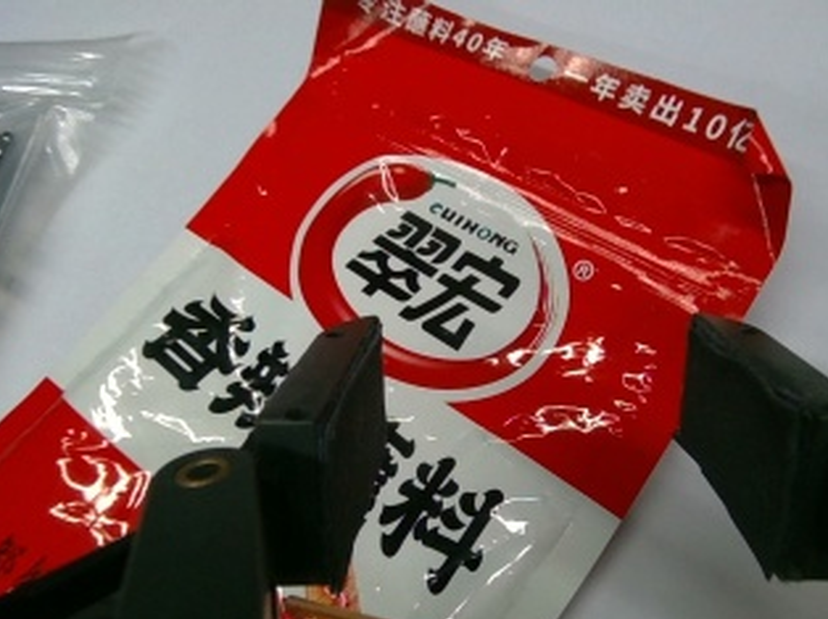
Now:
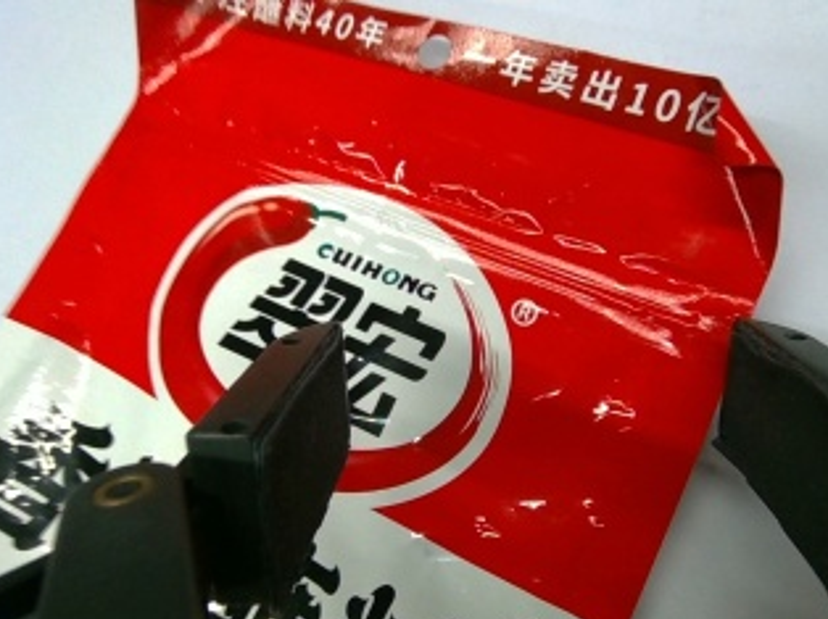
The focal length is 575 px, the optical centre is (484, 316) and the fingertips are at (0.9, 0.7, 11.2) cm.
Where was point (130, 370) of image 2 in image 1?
[274, 278]
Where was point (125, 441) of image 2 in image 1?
[263, 329]
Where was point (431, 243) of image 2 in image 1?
[517, 211]
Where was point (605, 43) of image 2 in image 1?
[675, 75]
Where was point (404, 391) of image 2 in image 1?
[483, 319]
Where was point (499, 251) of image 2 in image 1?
[570, 223]
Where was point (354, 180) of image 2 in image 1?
[466, 158]
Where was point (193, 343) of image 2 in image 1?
[326, 264]
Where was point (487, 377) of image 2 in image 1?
[548, 315]
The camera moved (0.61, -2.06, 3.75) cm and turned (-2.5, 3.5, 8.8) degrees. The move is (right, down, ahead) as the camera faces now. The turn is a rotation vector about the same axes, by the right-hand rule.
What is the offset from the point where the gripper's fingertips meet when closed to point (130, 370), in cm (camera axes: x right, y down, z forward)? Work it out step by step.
In image 1: (274, 278)
Lens distortion: small
Corrected for the turn = (274, 278) rotated by (2.5, -3.5, -8.8) degrees = (227, 288)
Parallax in x = 227 - 130 = 97 px
Pixels from centre = 227 - 484 = -257 px
Depth = (focal length * move right - pixels from centre * move ahead) / parallax = (575 * 0.61 - (-257) * 3.75) / 97 = (350.75 - (-963.75)) / 97 = 1314.5 / 97 = 13.6 cm
Right of the camera = (x - centre x) * depth / focal length = (130 - 484) * 13.6 / 575 = -8.4 cm
Down from the camera = (y - centre y) * depth / focal length = (370 - 316) * 13.6 / 575 = 1.3 cm
From the fingertips = (right, down, depth) - fingertips = (-8.4, 1.3, 13.6) - (0.9, 0.7, 11.2) = (-9.3, 0.6, 2.4) cm
Would the fingertips close on that exact spot? no
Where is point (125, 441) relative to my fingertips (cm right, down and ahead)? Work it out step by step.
In image 1: (263, 329)
Lens distortion: small
Corrected for the turn = (263, 329) rotated by (2.5, -3.5, -8.8) degrees = (225, 341)
Parallax in x = 225 - 125 = 100 px
Pixels from centre = 225 - 484 = -259 px
Depth = (focal length * move right - pixels from centre * move ahead) / parallax = (575 * 0.61 - (-259) * 3.75) / 100 = (350.75 - (-971.25)) / 100 = 1322 / 100 = 13.2 cm
Right of the camera = (x - centre x) * depth / focal length = (125 - 484) * 13.2 / 575 = -8.2 cm
Down from the camera = (y - centre y) * depth / focal length = (441 - 316) * 13.2 / 575 = 2.9 cm
From the fingertips = (right, down, depth) - fingertips = (-8.2, 2.9, 13.2) - (0.9, 0.7, 11.2) = (-9.1, 2.2, 2.0) cm
Would the fingertips close on that exact spot? no
